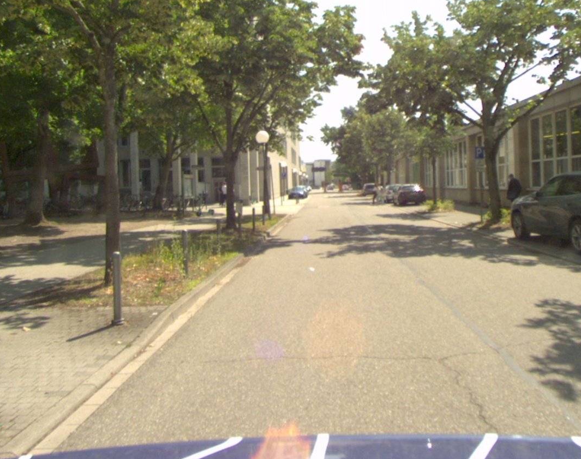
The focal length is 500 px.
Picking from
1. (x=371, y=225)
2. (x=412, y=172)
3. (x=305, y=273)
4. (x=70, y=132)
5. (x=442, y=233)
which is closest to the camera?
(x=305, y=273)

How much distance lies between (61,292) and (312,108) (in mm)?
18128

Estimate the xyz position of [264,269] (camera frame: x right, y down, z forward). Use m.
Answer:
(-0.48, 0.78, 10.37)

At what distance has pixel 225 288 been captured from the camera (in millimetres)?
8611

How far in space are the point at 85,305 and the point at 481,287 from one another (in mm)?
5791

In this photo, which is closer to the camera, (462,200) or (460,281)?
(460,281)

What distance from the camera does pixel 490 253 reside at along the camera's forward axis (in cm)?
1128

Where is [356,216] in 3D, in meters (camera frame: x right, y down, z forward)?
(3.45, -0.70, 24.82)

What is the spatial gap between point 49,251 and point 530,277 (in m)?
11.2

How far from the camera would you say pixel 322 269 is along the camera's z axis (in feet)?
33.1

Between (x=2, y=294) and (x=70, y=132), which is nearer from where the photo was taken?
(x=2, y=294)

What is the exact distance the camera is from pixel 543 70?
12787mm

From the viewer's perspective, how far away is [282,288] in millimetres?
8409

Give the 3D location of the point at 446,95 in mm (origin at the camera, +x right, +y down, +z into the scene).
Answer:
(5514, -4698, 16670)

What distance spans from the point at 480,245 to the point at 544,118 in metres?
9.83

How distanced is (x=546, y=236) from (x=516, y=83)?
548 cm

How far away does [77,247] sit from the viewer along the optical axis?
13890mm

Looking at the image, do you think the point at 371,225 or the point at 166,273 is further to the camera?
the point at 371,225

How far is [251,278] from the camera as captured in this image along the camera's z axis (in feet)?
30.7

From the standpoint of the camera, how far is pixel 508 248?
474 inches

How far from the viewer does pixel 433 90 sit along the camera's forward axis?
17928 millimetres

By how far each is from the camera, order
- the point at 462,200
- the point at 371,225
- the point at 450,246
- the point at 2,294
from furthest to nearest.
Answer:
the point at 462,200
the point at 371,225
the point at 450,246
the point at 2,294

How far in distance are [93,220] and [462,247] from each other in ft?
60.4
